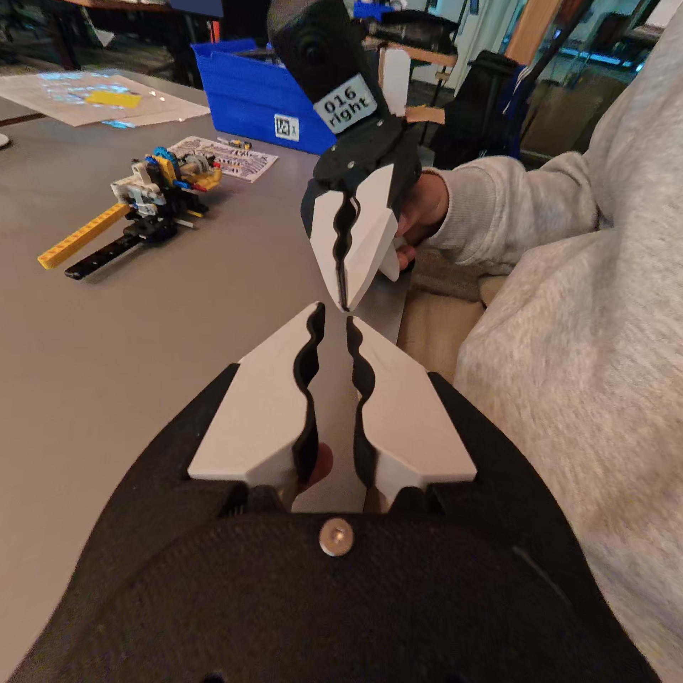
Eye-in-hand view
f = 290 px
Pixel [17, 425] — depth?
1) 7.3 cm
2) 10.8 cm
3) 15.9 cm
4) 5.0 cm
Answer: 3
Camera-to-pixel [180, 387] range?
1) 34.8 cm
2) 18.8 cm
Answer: 2
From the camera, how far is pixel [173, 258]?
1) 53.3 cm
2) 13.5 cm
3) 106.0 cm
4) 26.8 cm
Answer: 4
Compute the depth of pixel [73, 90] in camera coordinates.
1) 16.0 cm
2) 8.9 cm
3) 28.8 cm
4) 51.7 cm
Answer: 4
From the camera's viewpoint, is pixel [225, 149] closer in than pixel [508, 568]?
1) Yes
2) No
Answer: 2
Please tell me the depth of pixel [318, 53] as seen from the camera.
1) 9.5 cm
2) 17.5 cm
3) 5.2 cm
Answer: 2
